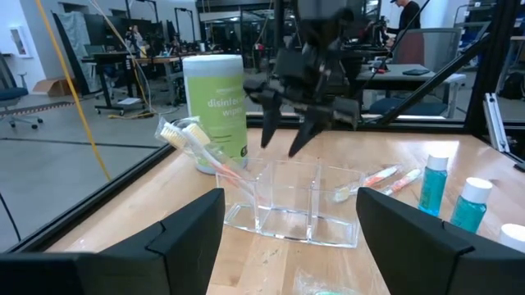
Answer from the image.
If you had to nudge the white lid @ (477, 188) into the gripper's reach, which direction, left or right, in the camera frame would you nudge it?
Left
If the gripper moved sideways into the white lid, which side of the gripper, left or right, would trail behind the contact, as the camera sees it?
Left
